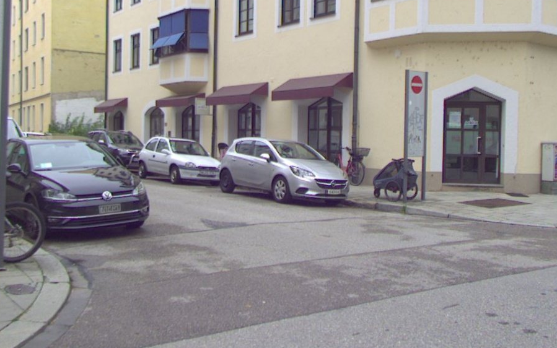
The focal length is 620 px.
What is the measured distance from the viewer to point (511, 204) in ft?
45.6

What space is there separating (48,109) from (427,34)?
32903 millimetres

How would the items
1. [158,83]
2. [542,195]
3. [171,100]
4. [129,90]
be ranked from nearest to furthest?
1. [542,195]
2. [171,100]
3. [158,83]
4. [129,90]

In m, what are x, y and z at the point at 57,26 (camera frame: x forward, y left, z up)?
(41.94, 15.51, 9.96)

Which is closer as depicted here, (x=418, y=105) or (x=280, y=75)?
(x=418, y=105)

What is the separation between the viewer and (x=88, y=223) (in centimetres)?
861

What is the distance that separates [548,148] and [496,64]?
8.33 feet

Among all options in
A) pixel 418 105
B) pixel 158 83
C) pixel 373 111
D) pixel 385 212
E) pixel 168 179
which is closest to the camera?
pixel 385 212

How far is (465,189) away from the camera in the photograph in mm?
16480

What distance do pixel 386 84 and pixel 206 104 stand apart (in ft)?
30.2

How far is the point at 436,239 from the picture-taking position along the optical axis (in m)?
9.45

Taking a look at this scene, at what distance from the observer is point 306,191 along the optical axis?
13.5m

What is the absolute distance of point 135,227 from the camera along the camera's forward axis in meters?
9.70

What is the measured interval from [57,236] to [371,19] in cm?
1157

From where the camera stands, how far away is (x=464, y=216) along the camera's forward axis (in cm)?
1260

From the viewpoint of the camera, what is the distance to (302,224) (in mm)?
10451

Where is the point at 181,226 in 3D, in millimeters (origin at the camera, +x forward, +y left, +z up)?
(9799, 1566, -810)

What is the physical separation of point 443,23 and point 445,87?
1.59m

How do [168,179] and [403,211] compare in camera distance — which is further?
[168,179]

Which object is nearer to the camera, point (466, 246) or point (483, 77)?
point (466, 246)

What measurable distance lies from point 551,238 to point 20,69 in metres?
50.9

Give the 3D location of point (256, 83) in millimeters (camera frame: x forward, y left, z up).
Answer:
(22209, 801, 3158)

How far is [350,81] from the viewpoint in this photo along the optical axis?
18369 millimetres
